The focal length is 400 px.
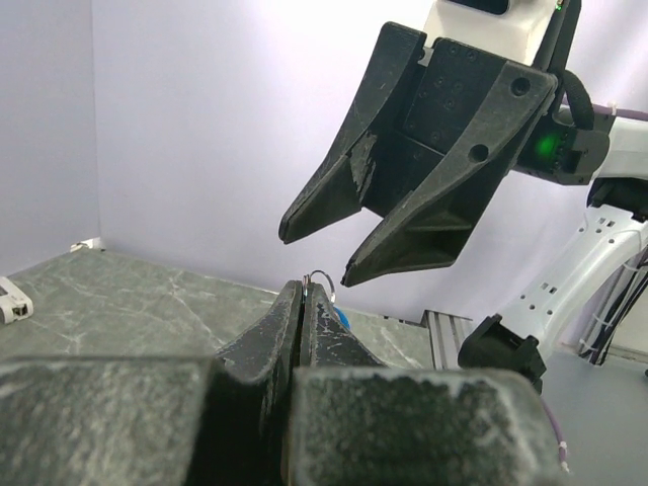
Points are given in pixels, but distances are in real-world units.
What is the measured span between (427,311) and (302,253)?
27.3 cm

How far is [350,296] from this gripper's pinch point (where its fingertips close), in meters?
0.658

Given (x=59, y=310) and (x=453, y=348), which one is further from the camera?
(x=453, y=348)

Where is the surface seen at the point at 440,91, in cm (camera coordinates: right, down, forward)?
(6.0, -7.8, 20.0)

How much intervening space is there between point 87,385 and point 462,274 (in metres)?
0.769

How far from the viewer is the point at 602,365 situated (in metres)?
0.705

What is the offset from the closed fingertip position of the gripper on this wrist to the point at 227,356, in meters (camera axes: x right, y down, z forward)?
(-0.021, 0.004, -0.069)

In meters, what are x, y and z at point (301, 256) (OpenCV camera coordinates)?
(-0.043, 0.022, 0.789)

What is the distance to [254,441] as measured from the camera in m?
0.056

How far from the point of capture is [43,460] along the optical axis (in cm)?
3.0

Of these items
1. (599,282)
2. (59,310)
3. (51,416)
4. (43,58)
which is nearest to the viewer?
(51,416)

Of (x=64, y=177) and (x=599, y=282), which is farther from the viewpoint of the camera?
(x=64, y=177)

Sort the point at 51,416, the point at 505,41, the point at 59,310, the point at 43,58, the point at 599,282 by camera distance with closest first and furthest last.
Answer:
the point at 51,416 → the point at 505,41 → the point at 599,282 → the point at 59,310 → the point at 43,58

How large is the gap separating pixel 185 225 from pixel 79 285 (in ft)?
0.732

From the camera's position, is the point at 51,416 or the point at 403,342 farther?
the point at 403,342

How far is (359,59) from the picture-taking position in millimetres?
652

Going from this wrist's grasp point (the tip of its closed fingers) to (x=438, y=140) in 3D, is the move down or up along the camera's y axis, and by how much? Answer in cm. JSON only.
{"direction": "up", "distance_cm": 7.4}

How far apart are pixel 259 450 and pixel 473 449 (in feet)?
0.126

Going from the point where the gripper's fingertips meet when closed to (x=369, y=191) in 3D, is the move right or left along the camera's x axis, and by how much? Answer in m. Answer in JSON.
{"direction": "right", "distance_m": 0.026}

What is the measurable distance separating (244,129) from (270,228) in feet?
0.631

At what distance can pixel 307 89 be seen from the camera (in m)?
0.683

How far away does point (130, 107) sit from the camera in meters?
0.750

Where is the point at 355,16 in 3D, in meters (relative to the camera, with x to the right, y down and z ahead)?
(0.053, -0.368, 0.632)

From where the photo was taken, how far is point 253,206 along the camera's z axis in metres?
0.772

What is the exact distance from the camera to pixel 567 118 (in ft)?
0.944

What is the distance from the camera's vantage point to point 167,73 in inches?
28.20

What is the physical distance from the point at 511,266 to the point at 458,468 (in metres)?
0.774
